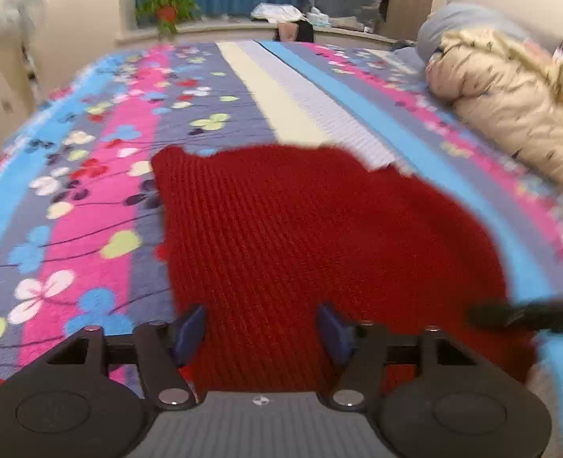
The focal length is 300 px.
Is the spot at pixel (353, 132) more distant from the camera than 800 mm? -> No
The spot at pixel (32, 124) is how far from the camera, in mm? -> 510 mm
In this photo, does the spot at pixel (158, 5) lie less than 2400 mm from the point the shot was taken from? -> Yes
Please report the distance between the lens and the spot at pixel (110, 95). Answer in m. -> 0.631 m
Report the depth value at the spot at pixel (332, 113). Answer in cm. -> 59.1 cm
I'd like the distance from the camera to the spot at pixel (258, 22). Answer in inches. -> 64.2 in
